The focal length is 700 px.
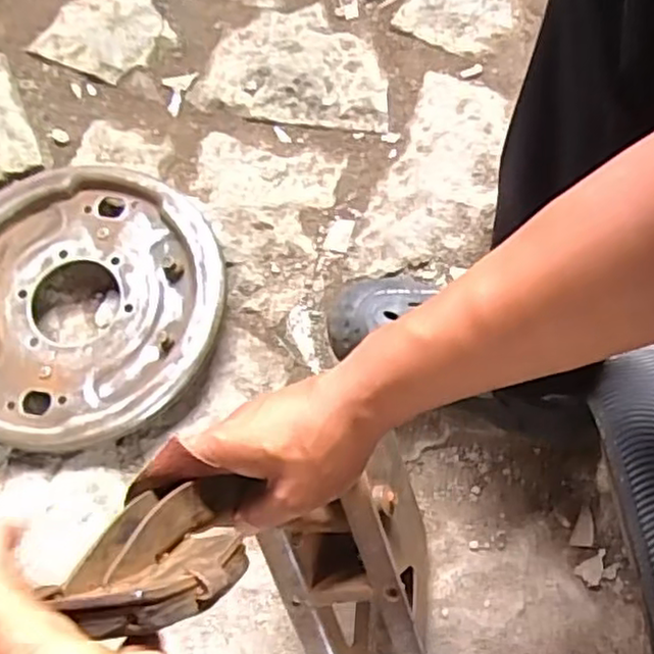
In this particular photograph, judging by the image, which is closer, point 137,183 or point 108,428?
point 108,428

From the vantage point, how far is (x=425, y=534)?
0.630 metres

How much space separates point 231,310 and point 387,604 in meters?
0.376

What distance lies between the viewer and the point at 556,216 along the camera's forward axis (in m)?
0.306

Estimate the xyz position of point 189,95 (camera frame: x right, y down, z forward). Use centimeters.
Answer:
(-14.7, -25.7, 88.7)

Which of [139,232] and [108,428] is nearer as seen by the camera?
[108,428]

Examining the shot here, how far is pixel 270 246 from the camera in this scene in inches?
30.77

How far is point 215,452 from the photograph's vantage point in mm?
376

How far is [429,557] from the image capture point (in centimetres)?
62.3

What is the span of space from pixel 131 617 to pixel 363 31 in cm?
74.8

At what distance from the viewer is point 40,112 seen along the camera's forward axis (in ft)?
2.969

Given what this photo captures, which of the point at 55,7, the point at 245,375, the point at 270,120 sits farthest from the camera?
the point at 55,7

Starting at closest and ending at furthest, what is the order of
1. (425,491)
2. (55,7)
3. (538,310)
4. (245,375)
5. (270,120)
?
(538,310) → (425,491) → (245,375) → (270,120) → (55,7)

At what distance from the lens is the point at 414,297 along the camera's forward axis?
0.654 meters

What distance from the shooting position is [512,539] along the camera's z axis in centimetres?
61.7

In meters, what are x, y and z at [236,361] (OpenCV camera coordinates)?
(-0.088, 0.041, 0.751)

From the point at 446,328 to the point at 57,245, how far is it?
1.896ft

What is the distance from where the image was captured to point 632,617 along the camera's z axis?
1.855ft

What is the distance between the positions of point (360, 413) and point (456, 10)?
65.6 centimetres

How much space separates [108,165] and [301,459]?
59.5 cm

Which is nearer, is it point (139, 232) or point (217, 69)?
point (139, 232)

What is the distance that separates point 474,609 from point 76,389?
44.1 centimetres

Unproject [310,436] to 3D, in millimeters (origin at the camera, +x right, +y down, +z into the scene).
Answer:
(-6, 57, 358)
